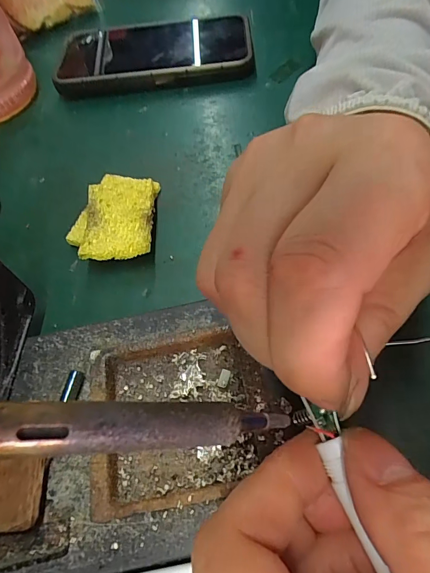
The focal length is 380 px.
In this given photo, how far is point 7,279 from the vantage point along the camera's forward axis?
0.178 metres

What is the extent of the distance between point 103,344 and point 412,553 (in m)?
0.142

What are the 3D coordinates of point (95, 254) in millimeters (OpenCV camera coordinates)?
(-64, -17, 204)

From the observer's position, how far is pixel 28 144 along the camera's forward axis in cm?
28.3

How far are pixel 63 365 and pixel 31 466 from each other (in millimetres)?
44

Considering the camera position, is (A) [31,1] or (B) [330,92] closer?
(B) [330,92]

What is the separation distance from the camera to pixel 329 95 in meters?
0.169

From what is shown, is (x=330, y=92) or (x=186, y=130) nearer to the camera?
(x=330, y=92)

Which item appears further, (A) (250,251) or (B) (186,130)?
(B) (186,130)

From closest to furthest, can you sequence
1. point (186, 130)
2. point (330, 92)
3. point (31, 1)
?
point (330, 92)
point (186, 130)
point (31, 1)

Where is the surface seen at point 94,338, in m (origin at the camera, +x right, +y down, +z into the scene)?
(-0.058, 0.025, 0.181)

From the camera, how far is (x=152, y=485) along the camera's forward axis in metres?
0.154

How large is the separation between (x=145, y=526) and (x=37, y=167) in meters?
0.236

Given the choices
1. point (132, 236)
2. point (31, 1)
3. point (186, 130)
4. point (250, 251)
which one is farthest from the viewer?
point (31, 1)

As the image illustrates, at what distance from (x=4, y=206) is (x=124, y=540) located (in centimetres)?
21.3

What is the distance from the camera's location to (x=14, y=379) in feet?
0.573

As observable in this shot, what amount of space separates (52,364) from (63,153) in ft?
0.544

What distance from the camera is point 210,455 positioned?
15.4cm

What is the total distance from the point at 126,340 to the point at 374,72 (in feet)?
0.517

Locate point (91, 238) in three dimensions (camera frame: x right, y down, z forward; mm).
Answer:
(-69, -27, 210)

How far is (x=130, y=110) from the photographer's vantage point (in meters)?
0.286

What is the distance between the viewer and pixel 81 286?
211mm

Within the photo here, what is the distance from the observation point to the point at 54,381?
17.3 centimetres
